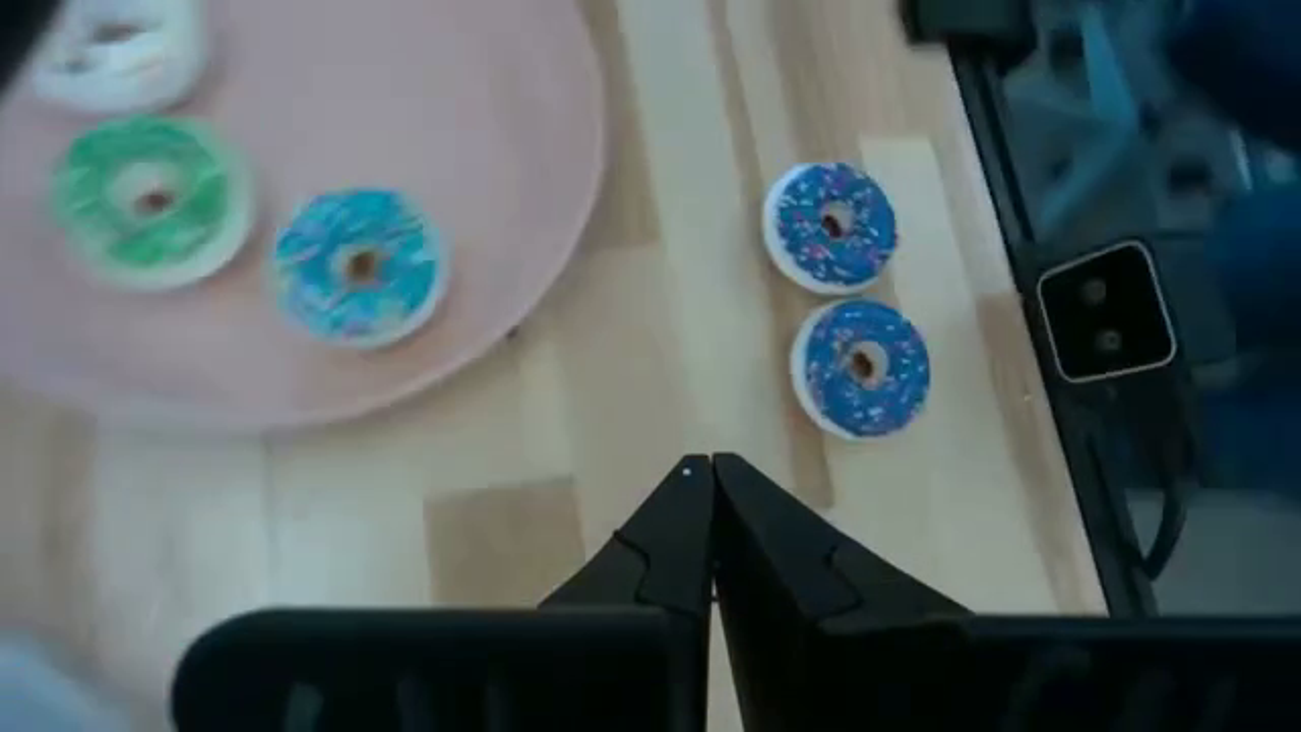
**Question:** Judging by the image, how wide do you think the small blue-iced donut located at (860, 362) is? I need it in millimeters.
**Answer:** 48

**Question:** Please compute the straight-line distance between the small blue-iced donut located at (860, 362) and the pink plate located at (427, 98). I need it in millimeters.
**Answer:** 171

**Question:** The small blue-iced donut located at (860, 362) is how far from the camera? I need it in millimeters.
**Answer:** 225

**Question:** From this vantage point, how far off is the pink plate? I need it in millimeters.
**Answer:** 219

